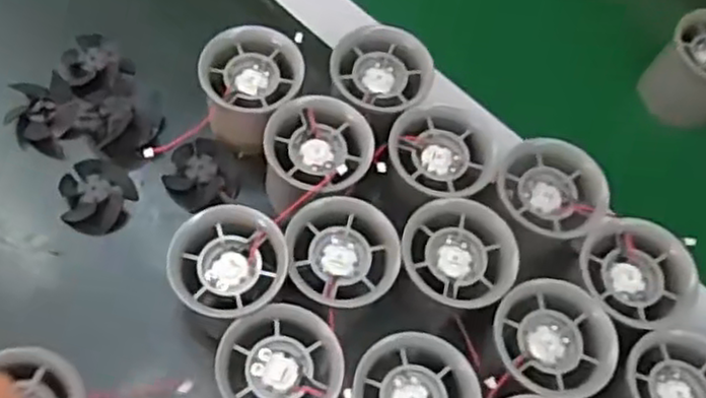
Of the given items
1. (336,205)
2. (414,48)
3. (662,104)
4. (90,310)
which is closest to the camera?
(336,205)

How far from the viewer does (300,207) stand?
14.26 inches

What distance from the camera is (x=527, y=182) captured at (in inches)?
15.47

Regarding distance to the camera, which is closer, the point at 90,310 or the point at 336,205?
the point at 336,205

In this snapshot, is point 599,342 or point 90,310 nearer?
point 599,342

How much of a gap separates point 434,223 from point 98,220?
18.3 centimetres

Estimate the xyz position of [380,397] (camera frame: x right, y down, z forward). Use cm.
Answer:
(1.2, 9.0, 33.3)

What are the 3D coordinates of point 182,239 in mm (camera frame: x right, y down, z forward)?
(-83, 19, 343)

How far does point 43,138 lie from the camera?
16.09 inches

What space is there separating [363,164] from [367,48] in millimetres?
75

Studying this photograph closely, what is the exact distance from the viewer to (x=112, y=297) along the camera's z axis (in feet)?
2.15

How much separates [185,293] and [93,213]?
91 mm

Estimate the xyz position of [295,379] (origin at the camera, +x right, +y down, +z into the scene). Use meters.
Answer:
(-0.027, 0.083, 0.334)

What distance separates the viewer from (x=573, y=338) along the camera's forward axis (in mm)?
358

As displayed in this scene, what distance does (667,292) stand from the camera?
1.231 feet

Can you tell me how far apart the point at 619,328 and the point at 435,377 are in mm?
90

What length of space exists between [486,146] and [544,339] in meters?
0.10

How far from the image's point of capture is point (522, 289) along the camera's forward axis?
1.173 ft

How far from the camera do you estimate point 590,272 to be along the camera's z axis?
1.226 feet

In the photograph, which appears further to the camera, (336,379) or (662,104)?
(662,104)

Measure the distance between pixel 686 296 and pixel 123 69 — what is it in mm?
330

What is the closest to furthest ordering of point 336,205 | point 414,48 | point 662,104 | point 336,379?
point 336,379 → point 336,205 → point 414,48 → point 662,104

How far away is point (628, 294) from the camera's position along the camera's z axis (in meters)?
0.38
